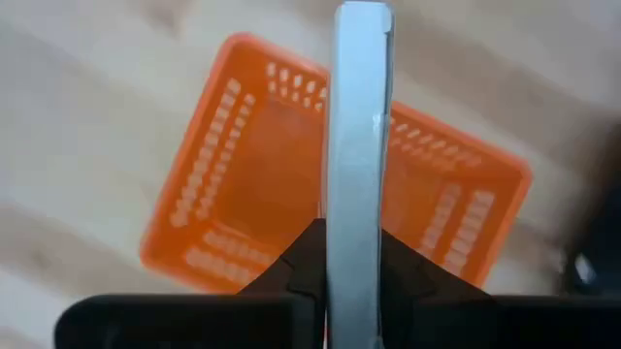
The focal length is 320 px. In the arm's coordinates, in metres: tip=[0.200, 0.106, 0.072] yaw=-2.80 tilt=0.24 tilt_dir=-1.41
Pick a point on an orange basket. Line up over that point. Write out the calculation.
Orange basket: at (263, 165)
Spot straight below the gripper: (321, 187)
Offset right in the image ~ -0.037 m
Offset up in the image ~ 0.014 m
Image right, in the arm's axes = (cos(yaw), sin(yaw)) = (cos(-2.80), sin(-2.80)) = (-0.942, -0.335)
Image up, in the arm's axes = (-sin(yaw), cos(yaw)) = (0.335, -0.942)
Move = offset right * image right + offset up * image up = -0.037 * (-0.942, -0.335) + 0.014 * (0.335, -0.942) = (0.040, -0.001) m
New position = tip + move = (0.200, 0.106) + (0.040, -0.001) = (0.240, 0.105) m
Distance to move = sqrt(0.040**2 + (-0.001)**2) = 0.040 m
Lined up to begin with (within 0.02 m)? 0.040 >= 0.02, so no
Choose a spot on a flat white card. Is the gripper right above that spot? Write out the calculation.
Flat white card: at (361, 116)
Spot straight below the gripper: (321, 187)
Offset right in the image ~ -0.002 m
Offset up in the image ~ 0.036 m
Image right, in the arm's axes = (cos(yaw), sin(yaw)) = (cos(-2.80), sin(-2.80)) = (-0.942, -0.335)
Image up, in the arm's axes = (-sin(yaw), cos(yaw)) = (0.335, -0.942)
Move = offset right * image right + offset up * image up = -0.002 * (-0.942, -0.335) + 0.036 * (0.335, -0.942) = (0.014, -0.033) m
New position = tip + move = (0.200, 0.106) + (0.014, -0.033) = (0.214, 0.073) m
Distance to move = sqrt(0.014**2 + (-0.033)**2) = 0.036 m
Lined up (within 0.02 m)? 0.036 >= 0.02, so no
